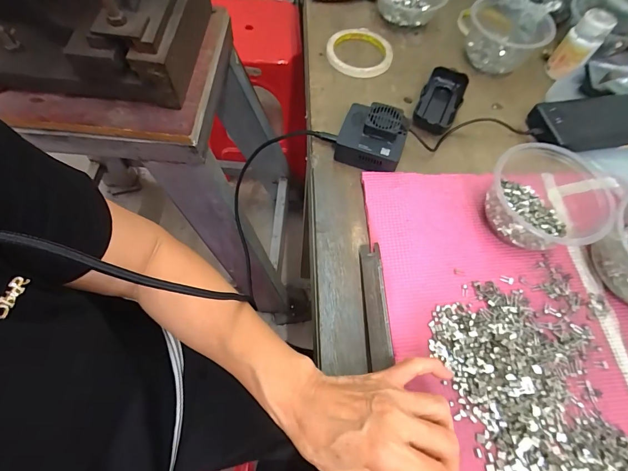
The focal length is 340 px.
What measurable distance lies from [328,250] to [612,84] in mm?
467

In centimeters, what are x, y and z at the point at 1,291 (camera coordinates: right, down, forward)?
(-17.4, 3.1, 18.8)

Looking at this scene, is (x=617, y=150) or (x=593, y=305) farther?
(x=617, y=150)

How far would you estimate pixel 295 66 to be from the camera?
2.773 feet

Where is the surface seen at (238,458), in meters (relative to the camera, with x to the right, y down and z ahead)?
(-0.106, 0.312, 0.474)

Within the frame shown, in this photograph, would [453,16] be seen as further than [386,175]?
Yes

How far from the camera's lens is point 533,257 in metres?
0.37

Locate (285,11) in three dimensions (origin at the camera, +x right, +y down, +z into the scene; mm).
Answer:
(-73, -564, 853)

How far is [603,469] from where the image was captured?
27.8cm

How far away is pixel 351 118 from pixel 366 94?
76 mm

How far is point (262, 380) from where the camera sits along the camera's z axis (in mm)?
268

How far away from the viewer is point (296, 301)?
1060mm

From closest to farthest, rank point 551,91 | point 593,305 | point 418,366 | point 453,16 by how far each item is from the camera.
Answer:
1. point 418,366
2. point 593,305
3. point 551,91
4. point 453,16

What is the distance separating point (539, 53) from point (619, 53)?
0.355 ft

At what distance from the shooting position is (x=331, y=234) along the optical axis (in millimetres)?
379

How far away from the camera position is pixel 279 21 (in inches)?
34.19

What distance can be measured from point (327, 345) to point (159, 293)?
0.16 m

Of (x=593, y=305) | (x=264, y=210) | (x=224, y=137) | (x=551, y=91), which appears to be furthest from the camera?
(x=264, y=210)

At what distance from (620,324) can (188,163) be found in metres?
0.58

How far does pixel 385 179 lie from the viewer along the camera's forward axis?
0.40m

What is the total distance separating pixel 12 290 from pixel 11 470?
0.11m

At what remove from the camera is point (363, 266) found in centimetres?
35.3

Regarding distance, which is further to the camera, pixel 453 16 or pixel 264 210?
pixel 264 210
